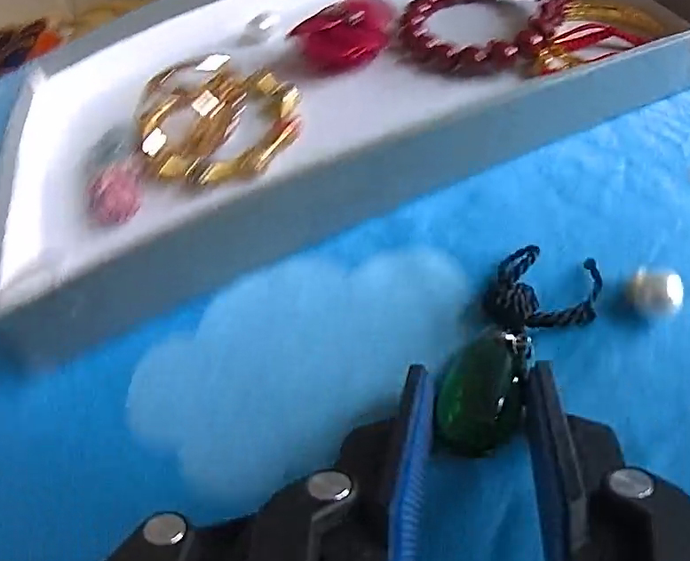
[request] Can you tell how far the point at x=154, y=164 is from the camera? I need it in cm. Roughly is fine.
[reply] 19 cm
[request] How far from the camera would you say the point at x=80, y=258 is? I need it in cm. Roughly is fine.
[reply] 18 cm
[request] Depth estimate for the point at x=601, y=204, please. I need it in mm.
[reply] 154 mm
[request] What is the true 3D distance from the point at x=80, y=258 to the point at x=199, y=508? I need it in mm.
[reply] 101 mm
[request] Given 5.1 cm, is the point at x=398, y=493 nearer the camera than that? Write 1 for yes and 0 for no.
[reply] 0
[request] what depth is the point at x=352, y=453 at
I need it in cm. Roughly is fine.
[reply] 9 cm
